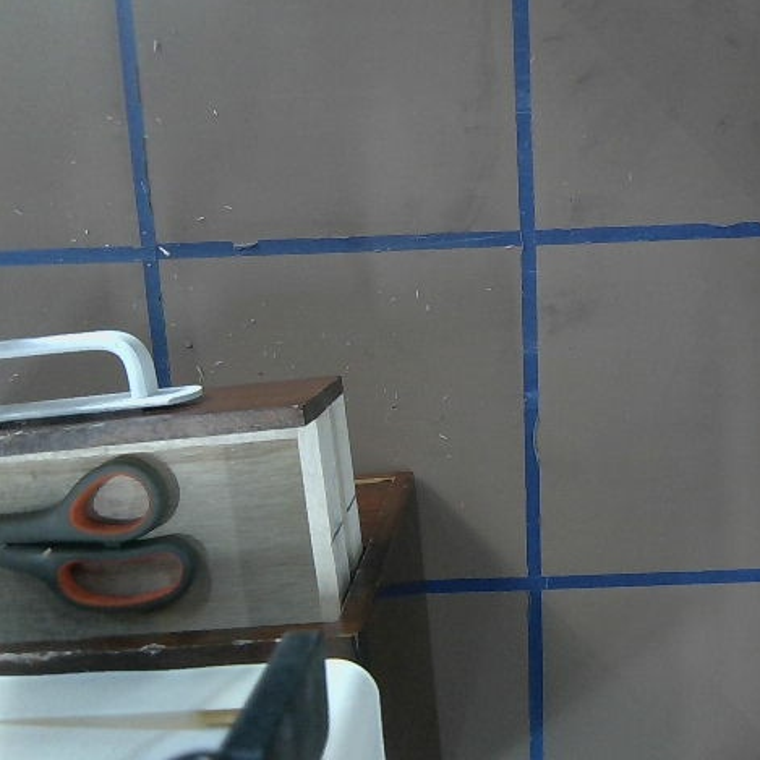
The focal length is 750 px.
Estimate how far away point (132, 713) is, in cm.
28.1
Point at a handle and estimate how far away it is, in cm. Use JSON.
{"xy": [143, 574], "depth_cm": 36.0}
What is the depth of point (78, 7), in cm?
45.9
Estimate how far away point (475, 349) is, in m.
0.498
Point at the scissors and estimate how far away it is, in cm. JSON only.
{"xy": [78, 545], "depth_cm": 35.5}
